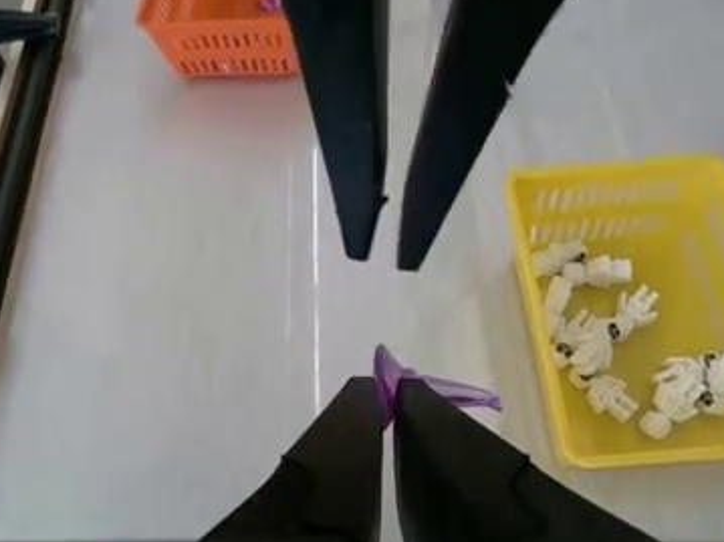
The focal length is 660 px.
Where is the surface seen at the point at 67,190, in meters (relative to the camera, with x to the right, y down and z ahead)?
(-0.194, -0.053, 0.421)

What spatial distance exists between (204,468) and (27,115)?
0.934 ft

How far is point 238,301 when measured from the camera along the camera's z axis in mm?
372

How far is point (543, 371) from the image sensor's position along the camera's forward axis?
0.306m

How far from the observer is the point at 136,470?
324 millimetres

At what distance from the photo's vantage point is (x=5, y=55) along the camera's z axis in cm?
48.7

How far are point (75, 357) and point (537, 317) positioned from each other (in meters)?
0.249

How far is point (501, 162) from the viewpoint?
416mm

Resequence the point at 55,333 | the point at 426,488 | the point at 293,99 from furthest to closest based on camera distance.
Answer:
1. the point at 293,99
2. the point at 55,333
3. the point at 426,488

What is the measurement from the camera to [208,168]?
16.78 inches

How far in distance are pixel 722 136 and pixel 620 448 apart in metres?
0.222

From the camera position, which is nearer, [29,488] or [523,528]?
[523,528]

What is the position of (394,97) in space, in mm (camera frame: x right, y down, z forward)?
(21, -119, 456)

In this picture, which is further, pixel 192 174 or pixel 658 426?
pixel 192 174

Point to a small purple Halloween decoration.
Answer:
(466, 395)

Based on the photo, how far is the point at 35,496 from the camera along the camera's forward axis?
318 millimetres

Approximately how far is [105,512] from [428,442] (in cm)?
28.6

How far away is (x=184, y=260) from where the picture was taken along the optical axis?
388 millimetres
